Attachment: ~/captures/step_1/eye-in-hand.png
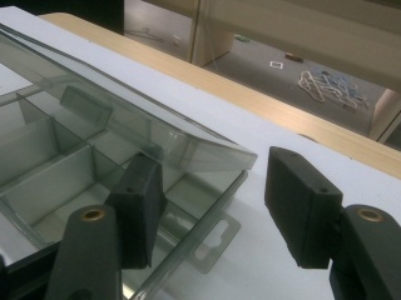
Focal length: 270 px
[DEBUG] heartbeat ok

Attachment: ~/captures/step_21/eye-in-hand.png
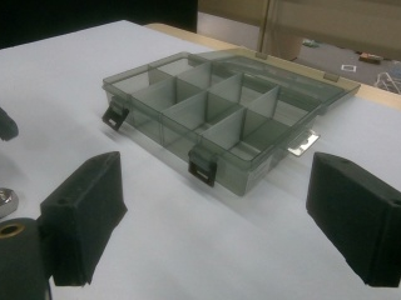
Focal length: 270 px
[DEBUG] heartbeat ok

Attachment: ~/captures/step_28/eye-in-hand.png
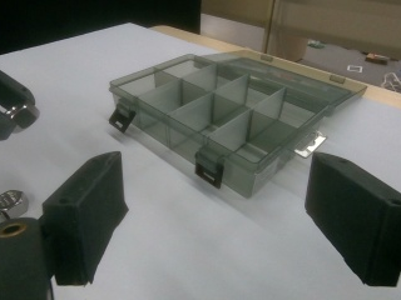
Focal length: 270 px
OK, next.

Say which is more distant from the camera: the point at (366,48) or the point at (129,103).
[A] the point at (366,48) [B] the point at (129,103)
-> A
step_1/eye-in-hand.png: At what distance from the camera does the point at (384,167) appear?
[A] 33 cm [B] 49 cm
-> A
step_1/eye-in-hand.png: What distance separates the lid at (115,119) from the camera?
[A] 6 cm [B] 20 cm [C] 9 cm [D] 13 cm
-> C
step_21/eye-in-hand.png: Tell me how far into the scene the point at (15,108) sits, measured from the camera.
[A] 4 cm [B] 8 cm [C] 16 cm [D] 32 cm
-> D
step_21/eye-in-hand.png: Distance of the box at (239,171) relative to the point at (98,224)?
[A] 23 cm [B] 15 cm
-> B
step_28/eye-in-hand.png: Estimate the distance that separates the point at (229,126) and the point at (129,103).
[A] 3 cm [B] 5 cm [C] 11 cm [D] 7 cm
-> C
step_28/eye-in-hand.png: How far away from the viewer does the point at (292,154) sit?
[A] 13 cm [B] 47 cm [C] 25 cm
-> C
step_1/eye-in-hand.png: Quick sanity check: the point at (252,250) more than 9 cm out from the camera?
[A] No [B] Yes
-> B
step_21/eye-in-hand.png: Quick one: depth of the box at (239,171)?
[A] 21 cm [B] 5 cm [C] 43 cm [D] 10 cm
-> A
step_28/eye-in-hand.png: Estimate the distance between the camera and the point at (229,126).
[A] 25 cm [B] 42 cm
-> A
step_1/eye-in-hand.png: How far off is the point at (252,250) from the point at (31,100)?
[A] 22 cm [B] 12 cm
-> A
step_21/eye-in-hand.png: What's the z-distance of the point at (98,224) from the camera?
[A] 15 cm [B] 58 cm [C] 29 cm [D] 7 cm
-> D
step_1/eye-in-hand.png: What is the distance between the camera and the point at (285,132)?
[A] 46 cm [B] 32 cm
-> B
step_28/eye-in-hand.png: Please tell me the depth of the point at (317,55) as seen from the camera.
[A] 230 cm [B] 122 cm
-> A
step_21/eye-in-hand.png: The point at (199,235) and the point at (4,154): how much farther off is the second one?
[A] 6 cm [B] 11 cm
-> A
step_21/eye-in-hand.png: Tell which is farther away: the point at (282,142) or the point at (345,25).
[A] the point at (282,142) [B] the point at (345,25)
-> B
